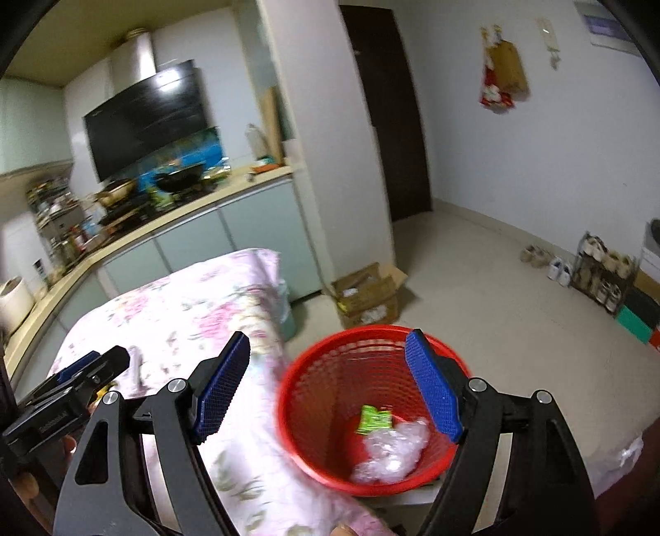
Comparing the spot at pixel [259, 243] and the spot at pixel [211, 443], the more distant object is the spot at pixel [259, 243].
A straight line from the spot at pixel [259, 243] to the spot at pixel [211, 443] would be 111 cm long.
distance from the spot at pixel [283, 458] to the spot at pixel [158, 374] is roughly 22 cm
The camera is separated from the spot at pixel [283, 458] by 18 cm.
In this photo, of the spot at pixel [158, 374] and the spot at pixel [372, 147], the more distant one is the spot at pixel [372, 147].
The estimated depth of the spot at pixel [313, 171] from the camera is 91 cm.
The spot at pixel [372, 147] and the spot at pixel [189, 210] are 86 cm apart.
